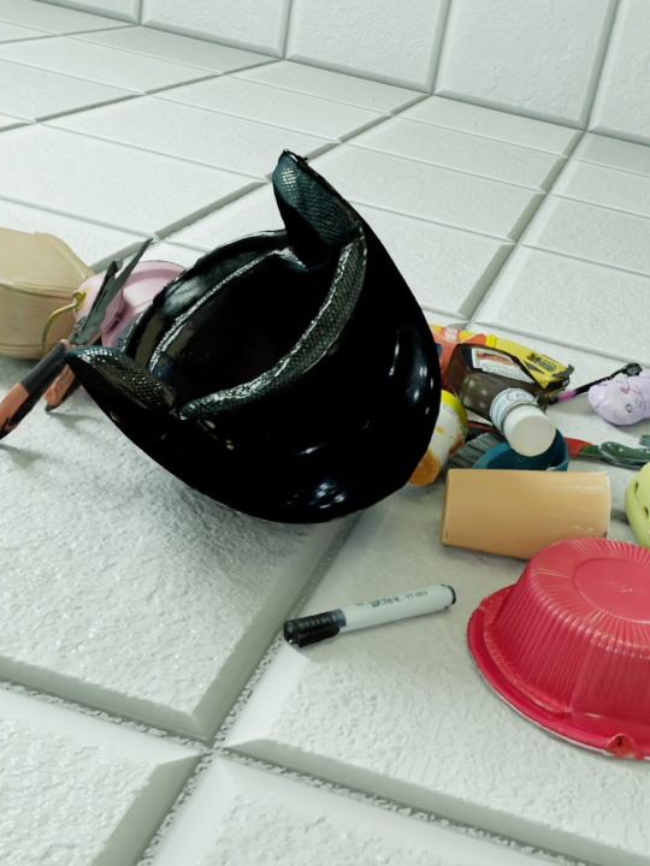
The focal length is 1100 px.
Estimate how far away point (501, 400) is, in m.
0.916
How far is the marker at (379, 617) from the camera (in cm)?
74.0
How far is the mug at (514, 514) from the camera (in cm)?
85.2
